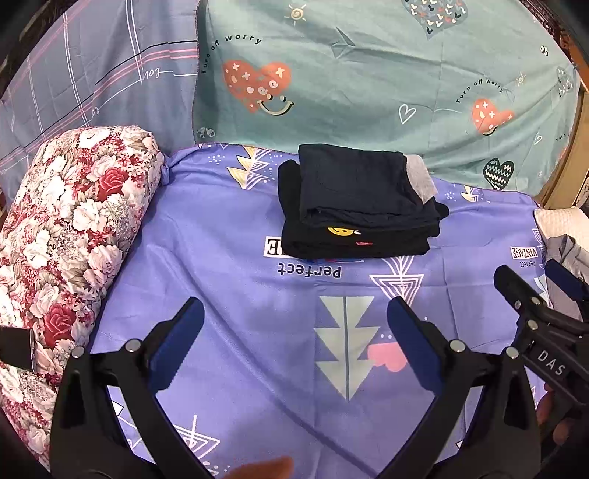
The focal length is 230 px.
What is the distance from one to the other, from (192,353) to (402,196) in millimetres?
395

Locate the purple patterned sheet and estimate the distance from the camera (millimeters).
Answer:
(228, 280), 353 millimeters

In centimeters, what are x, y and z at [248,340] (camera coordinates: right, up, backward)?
(-6.7, -15.1, -30.0)

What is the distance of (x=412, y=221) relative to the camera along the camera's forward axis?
32.1 centimetres

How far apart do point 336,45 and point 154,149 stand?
1.446ft

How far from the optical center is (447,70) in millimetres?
317

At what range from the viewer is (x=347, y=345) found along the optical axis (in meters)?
0.297

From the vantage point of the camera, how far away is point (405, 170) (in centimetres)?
33.1

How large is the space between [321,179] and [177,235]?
0.937 feet

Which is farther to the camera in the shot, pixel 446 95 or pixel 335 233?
pixel 446 95

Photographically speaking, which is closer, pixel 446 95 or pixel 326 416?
pixel 326 416

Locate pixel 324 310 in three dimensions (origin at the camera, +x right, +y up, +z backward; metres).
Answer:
(0.046, -0.114, -0.332)

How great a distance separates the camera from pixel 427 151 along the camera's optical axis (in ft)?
1.537

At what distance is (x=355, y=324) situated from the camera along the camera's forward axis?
0.318m

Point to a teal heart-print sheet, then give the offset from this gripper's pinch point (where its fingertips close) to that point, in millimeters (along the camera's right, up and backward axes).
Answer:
(368, 85), offset (158, 355, -256)

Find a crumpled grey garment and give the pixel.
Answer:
[559,248]

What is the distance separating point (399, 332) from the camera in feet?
0.300

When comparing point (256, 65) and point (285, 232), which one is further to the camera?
point (256, 65)

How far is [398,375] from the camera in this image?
0.260 m

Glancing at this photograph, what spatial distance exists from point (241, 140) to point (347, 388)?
1.907ft

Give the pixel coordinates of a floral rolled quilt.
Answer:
(63,236)
